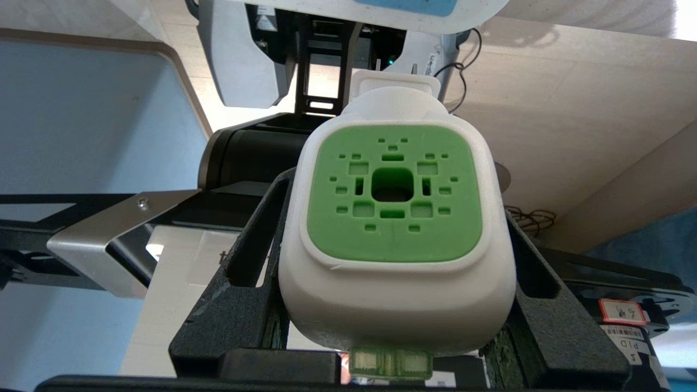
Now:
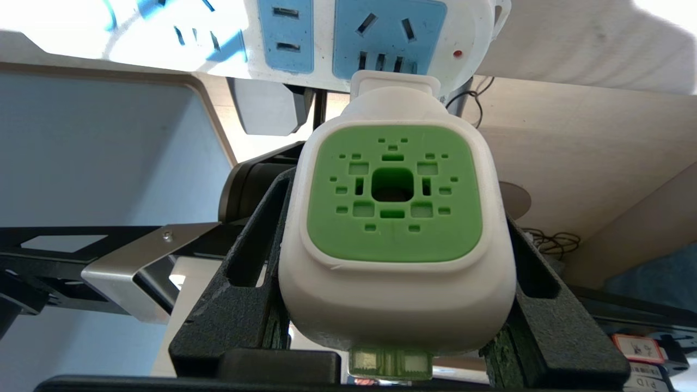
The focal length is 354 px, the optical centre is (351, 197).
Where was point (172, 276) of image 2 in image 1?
[149, 246]
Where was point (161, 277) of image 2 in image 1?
[137, 247]
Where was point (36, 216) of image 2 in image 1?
out of view
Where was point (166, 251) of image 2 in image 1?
[141, 220]
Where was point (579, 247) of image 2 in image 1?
[554, 224]
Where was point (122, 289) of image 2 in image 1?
[94, 261]
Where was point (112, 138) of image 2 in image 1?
[79, 109]
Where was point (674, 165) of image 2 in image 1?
[647, 144]
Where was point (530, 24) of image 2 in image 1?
out of view
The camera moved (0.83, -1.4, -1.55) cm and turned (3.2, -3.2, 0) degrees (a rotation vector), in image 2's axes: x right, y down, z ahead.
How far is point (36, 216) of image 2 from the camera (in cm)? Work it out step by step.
In image 1: out of view, so can't triangulate
Depth by eye ≈ 91.7 cm
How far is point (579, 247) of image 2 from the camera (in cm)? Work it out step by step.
In image 1: (554, 224)
Lens distortion: small
Corrected for the turn = (554, 224) rotated by (-3.2, 3.2, 0) degrees = (583, 245)
Parallax in x = 583 - 579 = 4 px, too small to triangulate
Depth by eye ≈ 195.7 cm
